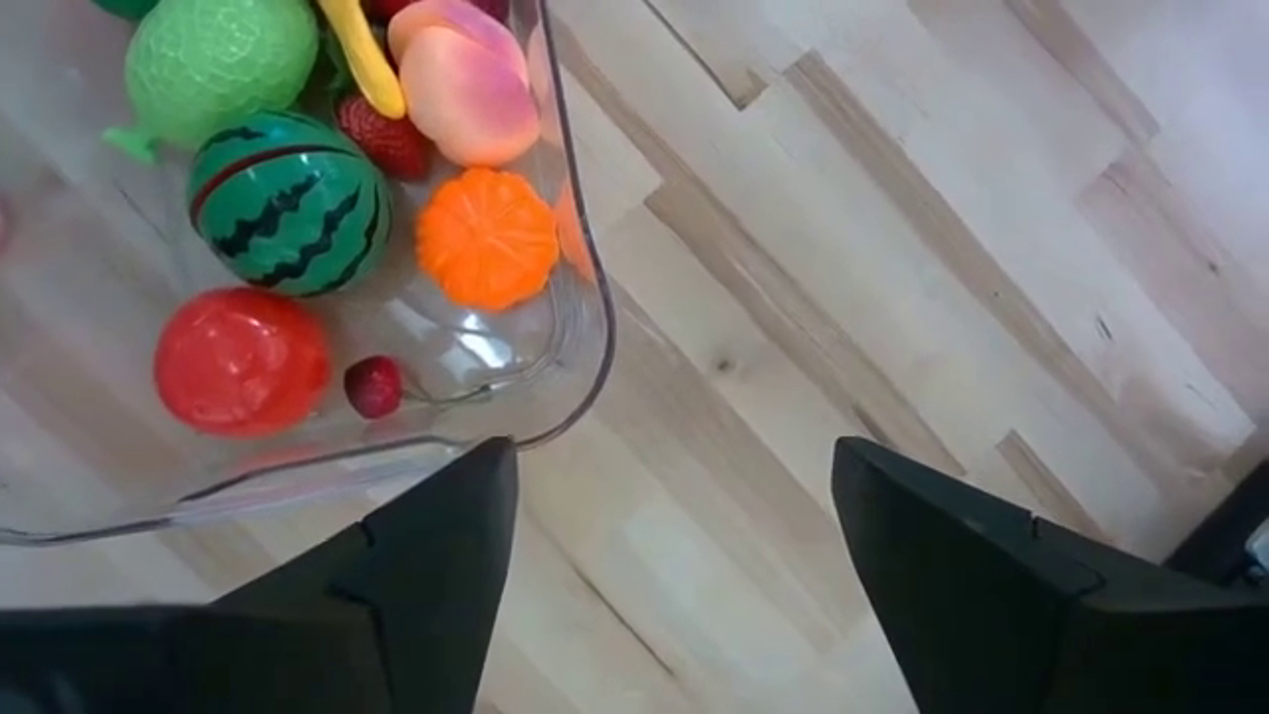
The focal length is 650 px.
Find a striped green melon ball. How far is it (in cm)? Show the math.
Pixel: (288, 201)
Edges: (227, 267), (352, 142)
Apparent size = sqrt((352 - 227)**2 + (267 - 142)**2) = 177 px
Actual size ~ 5.7 cm
Depth = focal length * actual size / apparent size = 650 * 5.7 / 177 = 20.9 cm
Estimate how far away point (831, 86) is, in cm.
27.8
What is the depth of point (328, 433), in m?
0.261
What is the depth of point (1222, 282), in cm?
29.5
